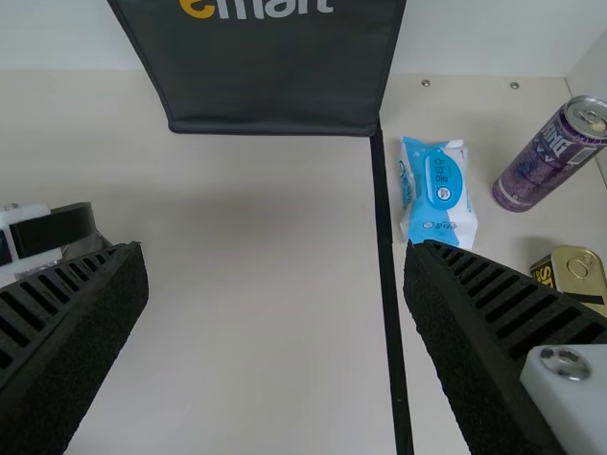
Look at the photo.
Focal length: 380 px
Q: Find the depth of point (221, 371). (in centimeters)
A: 40.5 cm
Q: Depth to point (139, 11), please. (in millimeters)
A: 370 mm
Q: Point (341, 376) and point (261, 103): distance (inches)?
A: 13.8 in
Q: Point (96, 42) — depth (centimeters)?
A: 54.9 cm
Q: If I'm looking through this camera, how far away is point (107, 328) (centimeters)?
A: 9.0 cm
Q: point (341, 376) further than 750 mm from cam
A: no
